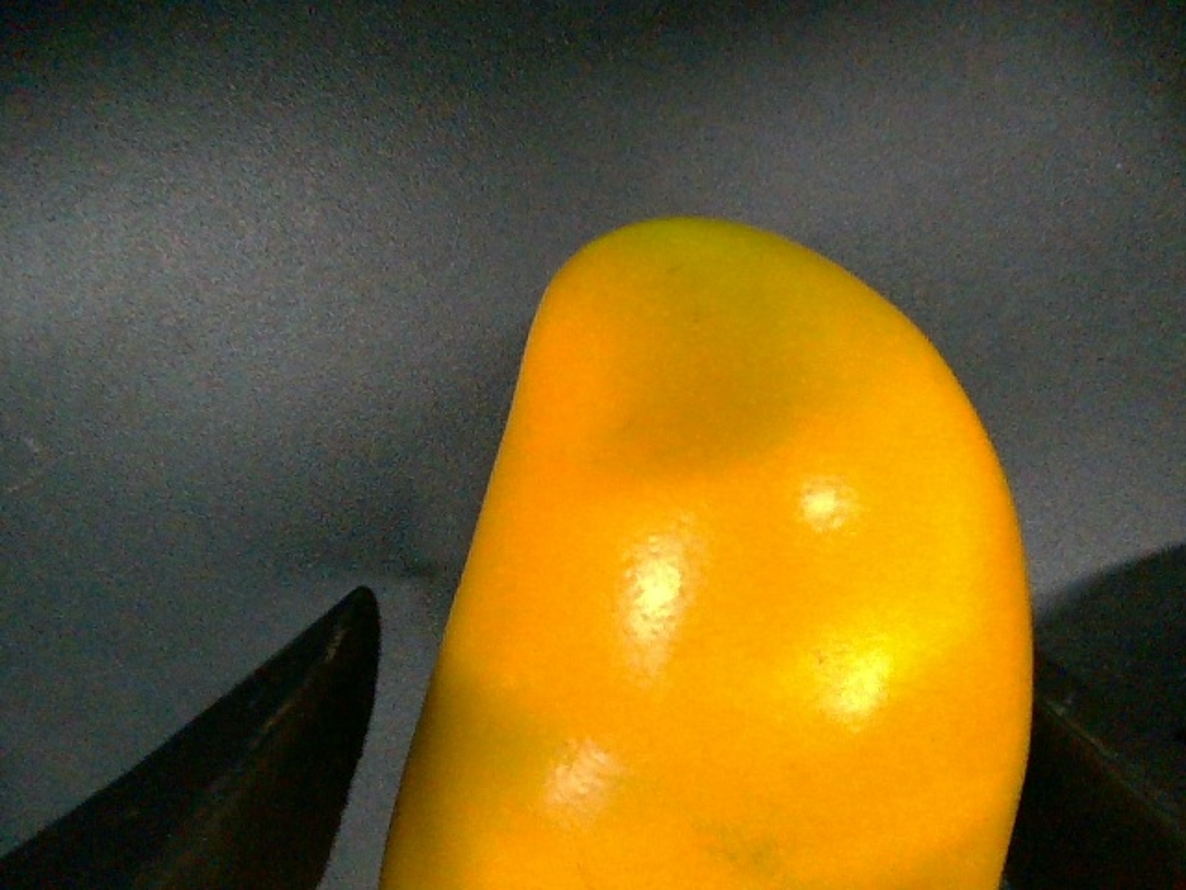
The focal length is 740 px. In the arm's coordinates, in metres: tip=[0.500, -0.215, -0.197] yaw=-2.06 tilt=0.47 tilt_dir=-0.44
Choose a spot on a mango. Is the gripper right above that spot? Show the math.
Mango: at (742, 594)
Where the gripper would land: (650, 619)
Offset right in the picture: about 0.005 m
Offset up in the picture: about 0.012 m
Picture right, in the arm's axes = (cos(yaw), sin(yaw)) = (cos(-2.06), sin(-2.06)) = (-0.470, -0.883)
Picture up, in the arm's axes = (-sin(yaw), cos(yaw)) = (0.883, -0.470)
Move = offset right * picture right + offset up * picture up = 0.005 * (-0.470, -0.883) + 0.012 * (0.883, -0.470) = (0.008, -0.010) m
Goal = tip + move = (0.500, -0.215) + (0.008, -0.010) = (0.508, -0.225) m
Distance to move = sqrt(0.008^2 + (-0.010)^2) = 0.013 m
Lined up (within 0.02 m)? 0.013 < 0.02, so yes
